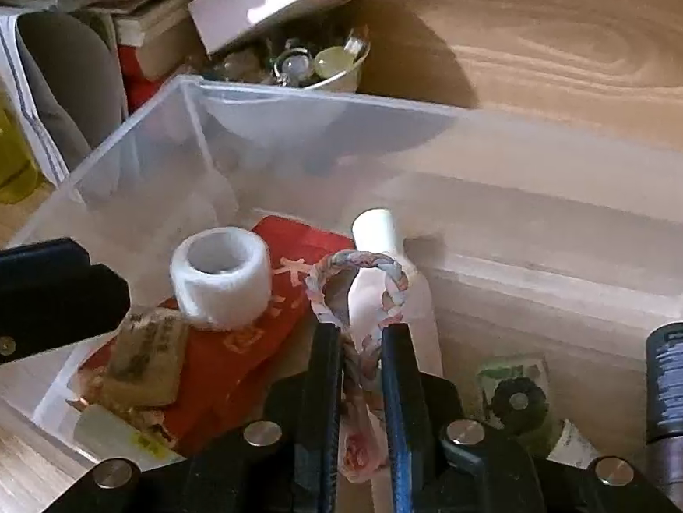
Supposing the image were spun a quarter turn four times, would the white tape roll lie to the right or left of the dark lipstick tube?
Left.

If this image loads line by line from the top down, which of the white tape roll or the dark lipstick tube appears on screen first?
The white tape roll.

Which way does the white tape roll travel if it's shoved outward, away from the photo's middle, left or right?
Left.

